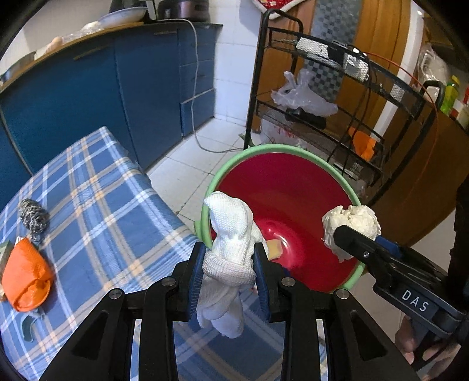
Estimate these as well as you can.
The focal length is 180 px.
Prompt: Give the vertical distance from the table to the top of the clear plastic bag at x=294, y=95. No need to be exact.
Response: about 67 mm

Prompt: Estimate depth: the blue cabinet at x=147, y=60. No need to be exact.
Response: about 550 mm

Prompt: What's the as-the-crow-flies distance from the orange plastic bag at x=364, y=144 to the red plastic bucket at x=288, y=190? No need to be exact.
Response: about 294 mm

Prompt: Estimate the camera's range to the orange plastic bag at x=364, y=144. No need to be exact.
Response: about 388 mm

